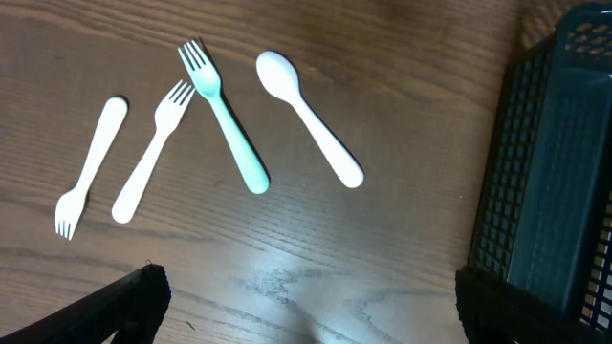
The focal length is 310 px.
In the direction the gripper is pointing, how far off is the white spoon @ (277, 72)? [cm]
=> Roughly 24.4 cm ahead of the tips.
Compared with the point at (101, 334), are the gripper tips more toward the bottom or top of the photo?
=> The gripper tips are closer to the top edge than the point at (101, 334).
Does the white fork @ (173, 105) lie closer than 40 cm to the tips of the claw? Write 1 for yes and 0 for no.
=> 1
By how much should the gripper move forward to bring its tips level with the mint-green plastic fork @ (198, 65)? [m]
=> Looks like 0.250 m.
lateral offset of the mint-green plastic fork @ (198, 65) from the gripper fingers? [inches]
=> That's 4.3 in to the left.
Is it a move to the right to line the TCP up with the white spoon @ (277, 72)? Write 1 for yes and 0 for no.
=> 0
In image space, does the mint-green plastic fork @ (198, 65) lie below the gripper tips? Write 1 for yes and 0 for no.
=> 0.
